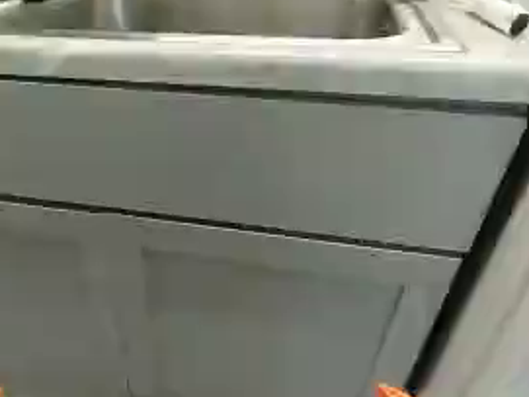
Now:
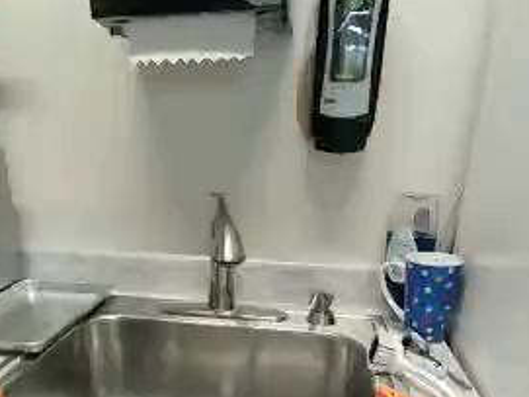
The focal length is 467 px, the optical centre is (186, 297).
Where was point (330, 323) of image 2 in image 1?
out of view
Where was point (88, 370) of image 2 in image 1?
hidden
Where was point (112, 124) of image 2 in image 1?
out of view
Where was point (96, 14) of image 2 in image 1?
out of view
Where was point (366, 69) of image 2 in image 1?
out of view
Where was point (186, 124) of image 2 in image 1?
out of view
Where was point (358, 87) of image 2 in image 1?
out of view
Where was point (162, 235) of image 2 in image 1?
out of view
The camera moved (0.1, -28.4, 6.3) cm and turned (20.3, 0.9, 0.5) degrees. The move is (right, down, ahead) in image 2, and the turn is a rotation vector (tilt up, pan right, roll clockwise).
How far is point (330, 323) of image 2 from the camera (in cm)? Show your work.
In image 1: out of view, so can't triangulate
Depth by eye ≈ 88.3 cm
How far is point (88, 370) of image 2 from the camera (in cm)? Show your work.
In image 1: hidden, so can't triangulate
Depth by eye ≈ 93.4 cm
